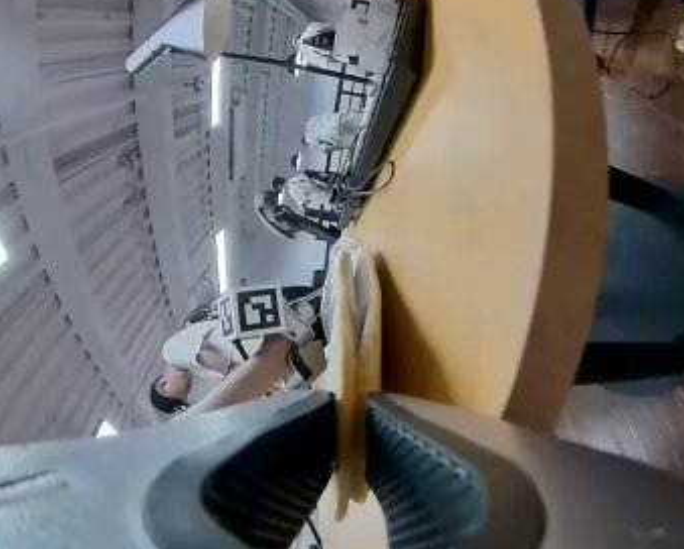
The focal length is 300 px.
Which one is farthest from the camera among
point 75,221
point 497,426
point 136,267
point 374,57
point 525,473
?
point 136,267

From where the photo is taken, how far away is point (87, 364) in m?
2.628

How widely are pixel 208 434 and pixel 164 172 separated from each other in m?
3.861

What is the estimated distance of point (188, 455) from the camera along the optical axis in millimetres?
66

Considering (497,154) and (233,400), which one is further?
(233,400)

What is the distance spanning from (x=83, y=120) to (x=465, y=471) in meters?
3.282

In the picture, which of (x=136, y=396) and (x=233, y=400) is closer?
(x=233, y=400)

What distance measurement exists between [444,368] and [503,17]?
0.145 meters

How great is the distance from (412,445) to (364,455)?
0.107 feet

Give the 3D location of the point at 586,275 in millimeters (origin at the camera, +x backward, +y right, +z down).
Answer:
(-67, 65, 2)

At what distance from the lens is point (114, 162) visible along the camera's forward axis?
2576 millimetres

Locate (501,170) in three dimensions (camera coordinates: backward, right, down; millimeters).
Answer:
(-92, 54, -35)

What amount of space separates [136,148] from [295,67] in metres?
3.431

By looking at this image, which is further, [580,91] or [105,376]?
[105,376]

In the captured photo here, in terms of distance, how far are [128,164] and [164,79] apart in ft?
3.276

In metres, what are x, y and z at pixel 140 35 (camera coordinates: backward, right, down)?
(-2.144, -2.030, -2.294)

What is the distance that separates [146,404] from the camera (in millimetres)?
3425

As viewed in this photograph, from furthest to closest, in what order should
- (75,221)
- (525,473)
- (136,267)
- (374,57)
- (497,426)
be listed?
(136,267) → (75,221) → (374,57) → (497,426) → (525,473)

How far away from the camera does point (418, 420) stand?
3.49 inches

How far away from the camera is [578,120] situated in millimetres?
66

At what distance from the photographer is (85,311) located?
2273 millimetres

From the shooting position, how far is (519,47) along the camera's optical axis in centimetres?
7.9

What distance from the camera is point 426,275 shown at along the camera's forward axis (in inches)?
6.05
